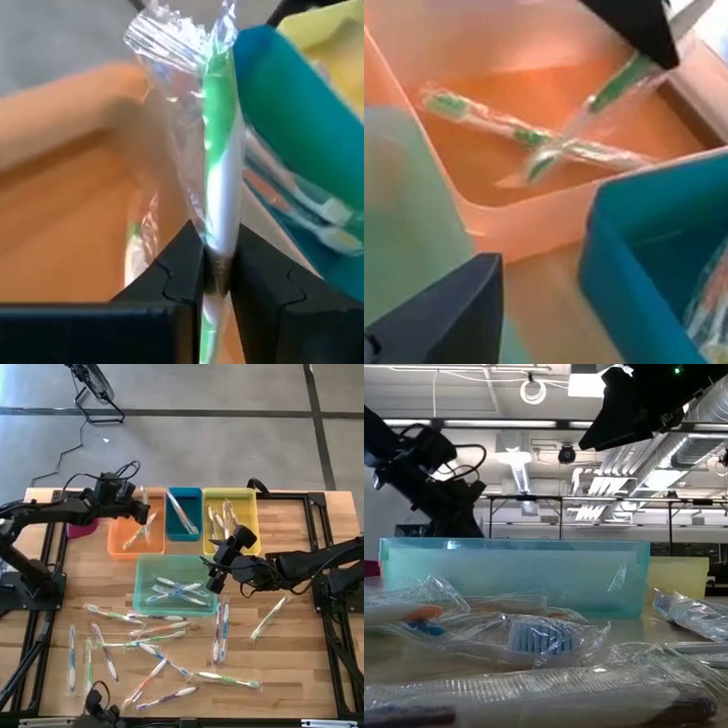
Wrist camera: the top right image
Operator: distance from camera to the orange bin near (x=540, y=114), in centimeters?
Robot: 46.4 centimeters
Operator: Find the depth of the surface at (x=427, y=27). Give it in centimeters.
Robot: 42.2 centimeters
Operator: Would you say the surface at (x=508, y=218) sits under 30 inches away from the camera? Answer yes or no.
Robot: yes
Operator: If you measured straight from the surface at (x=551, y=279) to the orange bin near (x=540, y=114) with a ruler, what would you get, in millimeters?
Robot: 149 millimeters
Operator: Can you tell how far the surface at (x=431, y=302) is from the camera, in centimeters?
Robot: 8.4 centimeters
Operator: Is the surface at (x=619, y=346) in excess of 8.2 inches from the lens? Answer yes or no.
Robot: yes
